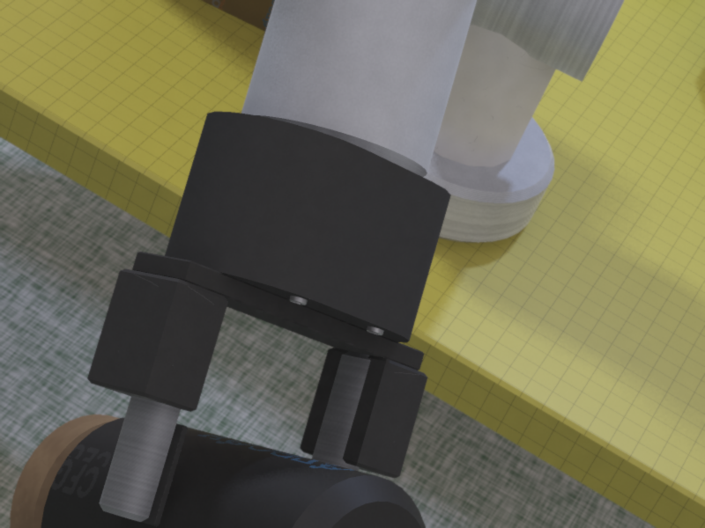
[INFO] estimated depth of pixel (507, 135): 118.2 cm.
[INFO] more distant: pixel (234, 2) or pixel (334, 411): Pixel (234, 2).
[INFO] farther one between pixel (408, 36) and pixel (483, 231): Pixel (483, 231).
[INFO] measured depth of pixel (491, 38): 114.2 cm.
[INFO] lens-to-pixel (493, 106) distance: 116.5 cm.
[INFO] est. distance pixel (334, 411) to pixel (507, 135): 50.2 cm.
